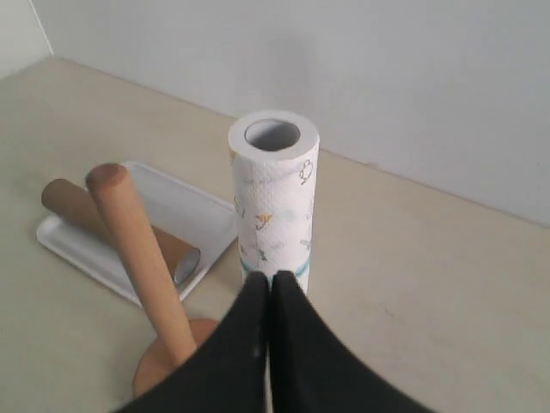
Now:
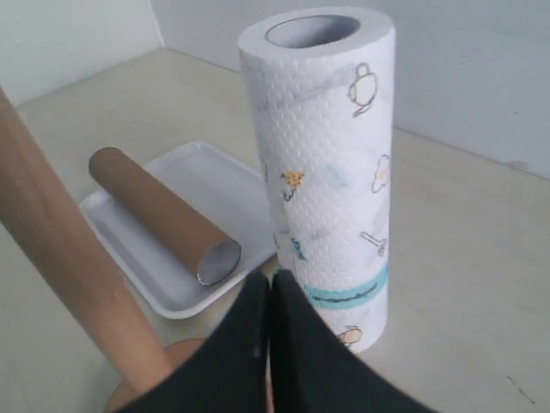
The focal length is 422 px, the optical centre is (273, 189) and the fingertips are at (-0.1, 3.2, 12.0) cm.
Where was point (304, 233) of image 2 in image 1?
[268, 246]
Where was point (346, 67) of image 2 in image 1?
[300, 163]
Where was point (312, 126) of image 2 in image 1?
[279, 192]
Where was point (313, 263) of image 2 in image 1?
[272, 262]
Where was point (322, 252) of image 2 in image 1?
[278, 255]
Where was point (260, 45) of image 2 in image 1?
[247, 147]
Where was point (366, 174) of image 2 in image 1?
[304, 210]
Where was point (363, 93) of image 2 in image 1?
[306, 173]
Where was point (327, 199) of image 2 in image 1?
[284, 227]
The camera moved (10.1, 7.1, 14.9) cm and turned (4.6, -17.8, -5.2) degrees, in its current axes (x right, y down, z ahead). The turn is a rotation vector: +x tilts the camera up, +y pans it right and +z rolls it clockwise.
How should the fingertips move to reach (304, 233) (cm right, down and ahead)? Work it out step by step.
In image 1: (268, 246)
Lens distortion: small
Corrected for the turn = (268, 246) rotated by (-4.6, 17.8, 5.2) degrees = (397, 290)
Disparity in x = 397 - 304 = 93 px
Pixels from centre = 397 - 273 = 124 px
Depth = (focal length * move right - pixels from centre * move ahead) / disparity = (422 * 10.1 - 124 * 14.9) / 93 = (4262.2 - 1847.6) / 93 = 2414.6 / 93 = 26.0 cm
Right of the camera = (x - centre x) * depth / focal length = (304 - 273) * 26.0 / 422 = 1.9 cm
Down from the camera = (y - centre y) * depth / focal length = (233 - 189) * 26.0 / 422 = 2.7 cm
Offset = (right, down, depth) - fingertips = (1.9, 2.7, 26.0) - (-0.1, 3.2, 12.0) = (2.0, -0.5, 14.0) cm
Would the fingertips close on that exact spot? no
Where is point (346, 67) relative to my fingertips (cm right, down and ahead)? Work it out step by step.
In image 1: (300, 163)
Lens distortion: small
Corrected for the turn = (300, 163) rotated by (-4.6, 17.8, 5.2) degrees = (440, 206)
Disparity in y = 206 - 67 = 139 px
Pixels from centre = 206 - 189 = 17 px
Depth = (focal length * move down - pixels from centre * move ahead) / disparity = (422 * 7.1 - 17 * 14.9) / 139 = (2996.2 - 253.3) / 139 = 2742.9 / 139 = 19.7 cm
Right of the camera = (x - centre x) * depth / focal length = (346 - 273) * 19.7 / 422 = 3.4 cm
Down from the camera = (y - centre y) * depth / focal length = (67 - 189) * 19.7 / 422 = -5.7 cm
Offset = (right, down, depth) - fingertips = (3.4, -5.7, 19.7) - (-0.1, 3.2, 12.0) = (3.5, -8.9, 7.7) cm
Would the fingertips close on that exact spot? no
